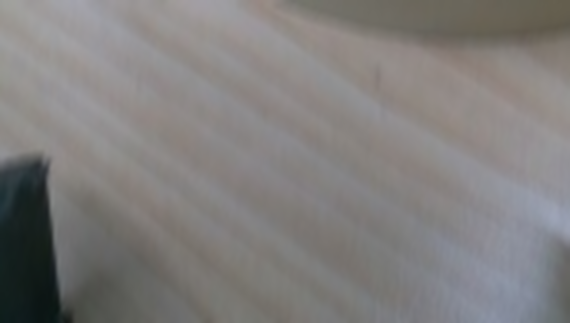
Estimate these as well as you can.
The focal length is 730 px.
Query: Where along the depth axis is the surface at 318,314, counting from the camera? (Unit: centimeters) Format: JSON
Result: {"answer_cm": 10.1}
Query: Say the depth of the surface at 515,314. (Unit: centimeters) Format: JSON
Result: {"answer_cm": 10.1}
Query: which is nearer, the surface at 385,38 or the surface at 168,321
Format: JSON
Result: {"answer": "surface at 168,321"}
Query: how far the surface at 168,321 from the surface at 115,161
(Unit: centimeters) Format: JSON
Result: {"answer_cm": 2.7}
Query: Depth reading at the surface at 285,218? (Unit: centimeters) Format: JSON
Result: {"answer_cm": 10.8}
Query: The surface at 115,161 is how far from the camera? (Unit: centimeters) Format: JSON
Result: {"answer_cm": 11.2}
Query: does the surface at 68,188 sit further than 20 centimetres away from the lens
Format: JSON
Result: {"answer": false}
